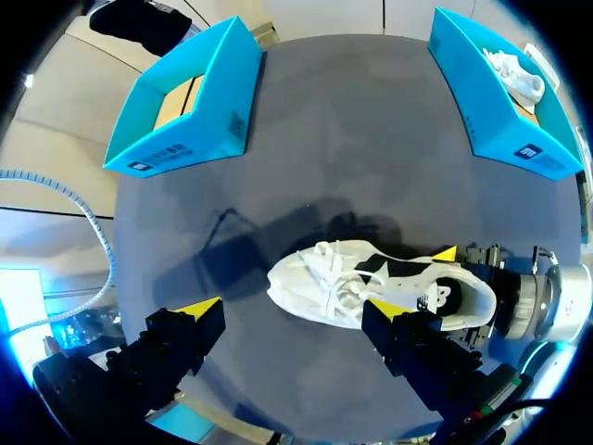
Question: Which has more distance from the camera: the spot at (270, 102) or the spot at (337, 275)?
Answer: The spot at (270, 102).

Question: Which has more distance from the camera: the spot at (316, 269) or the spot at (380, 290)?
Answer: The spot at (316, 269).

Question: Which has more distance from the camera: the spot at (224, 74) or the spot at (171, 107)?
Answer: The spot at (171, 107).

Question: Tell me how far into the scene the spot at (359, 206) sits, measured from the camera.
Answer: Approx. 26.8cm.

